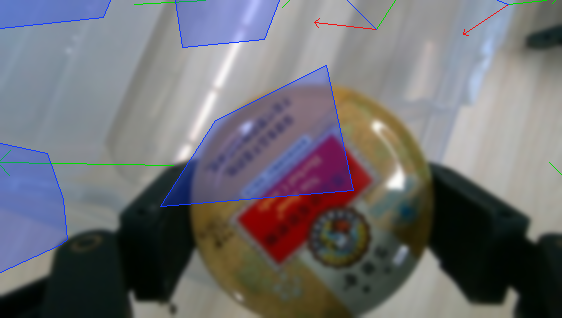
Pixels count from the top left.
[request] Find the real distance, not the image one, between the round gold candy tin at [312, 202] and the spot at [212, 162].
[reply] About 2.9cm.
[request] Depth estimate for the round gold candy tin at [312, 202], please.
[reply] I'd say 7.7cm.
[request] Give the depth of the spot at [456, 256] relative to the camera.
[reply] It's 7.7cm away.
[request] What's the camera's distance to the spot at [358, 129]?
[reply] The spot at [358, 129] sits about 7.6cm away.
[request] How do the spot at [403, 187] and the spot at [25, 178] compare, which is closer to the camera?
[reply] The spot at [403, 187] is nearer the lens.
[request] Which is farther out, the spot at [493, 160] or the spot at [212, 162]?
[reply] The spot at [493, 160] is deeper.
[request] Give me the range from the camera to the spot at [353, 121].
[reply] Close to 7.6cm.
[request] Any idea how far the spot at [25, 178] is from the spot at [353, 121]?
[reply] I'd say 24.9cm.
